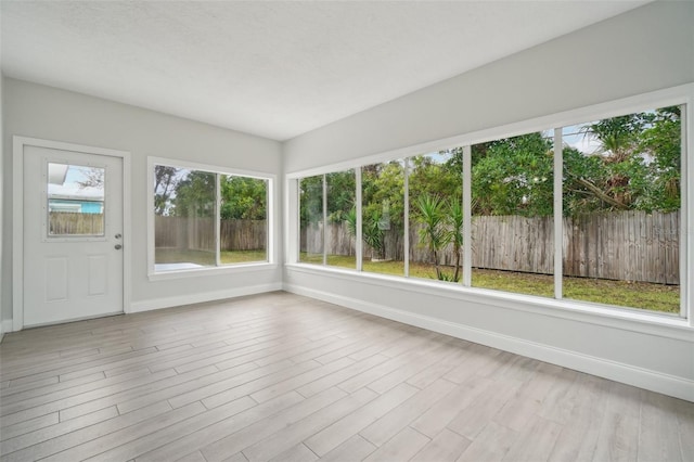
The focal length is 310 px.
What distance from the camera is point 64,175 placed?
3910 millimetres

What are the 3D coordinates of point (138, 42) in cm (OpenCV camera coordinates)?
(-193, -174, 285)

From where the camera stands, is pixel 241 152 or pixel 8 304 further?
pixel 241 152

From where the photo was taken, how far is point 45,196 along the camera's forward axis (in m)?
3.76

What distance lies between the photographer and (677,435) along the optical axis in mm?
1822

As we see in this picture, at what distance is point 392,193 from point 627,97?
8.34 ft

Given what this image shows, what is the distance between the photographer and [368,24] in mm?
2611

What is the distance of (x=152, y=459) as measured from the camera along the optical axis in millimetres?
1619

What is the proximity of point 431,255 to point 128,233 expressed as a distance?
4154 mm

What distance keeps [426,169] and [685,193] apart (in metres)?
2.27

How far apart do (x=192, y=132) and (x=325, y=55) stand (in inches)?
115

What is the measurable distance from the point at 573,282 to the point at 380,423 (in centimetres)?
222

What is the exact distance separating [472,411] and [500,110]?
9.12ft

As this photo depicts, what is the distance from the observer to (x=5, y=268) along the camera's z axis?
349 cm

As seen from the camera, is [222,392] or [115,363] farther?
[115,363]

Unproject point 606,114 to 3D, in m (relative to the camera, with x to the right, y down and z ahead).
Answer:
(2.16, -0.97, 2.56)

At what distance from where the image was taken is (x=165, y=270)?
4.69 m

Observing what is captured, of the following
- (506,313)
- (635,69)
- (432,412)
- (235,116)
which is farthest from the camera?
(235,116)

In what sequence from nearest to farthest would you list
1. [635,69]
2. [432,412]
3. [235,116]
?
1. [432,412]
2. [635,69]
3. [235,116]

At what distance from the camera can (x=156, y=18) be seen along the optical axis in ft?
8.27

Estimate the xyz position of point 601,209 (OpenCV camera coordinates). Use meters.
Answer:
(2.25, -0.19, 2.73)

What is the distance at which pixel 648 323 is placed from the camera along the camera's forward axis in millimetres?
2336

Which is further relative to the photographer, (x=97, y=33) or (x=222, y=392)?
(x=97, y=33)
